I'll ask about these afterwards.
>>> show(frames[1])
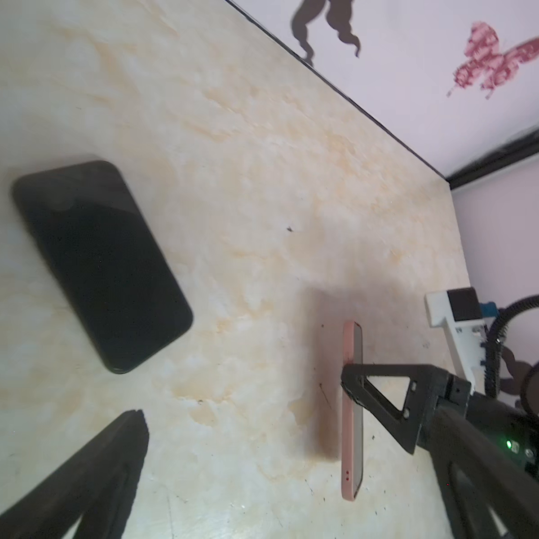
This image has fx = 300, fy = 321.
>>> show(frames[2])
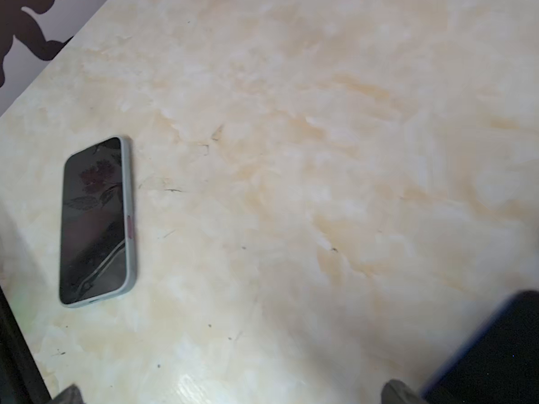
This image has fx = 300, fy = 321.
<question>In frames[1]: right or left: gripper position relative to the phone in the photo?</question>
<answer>right</answer>
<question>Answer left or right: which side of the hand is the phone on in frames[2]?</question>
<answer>left</answer>
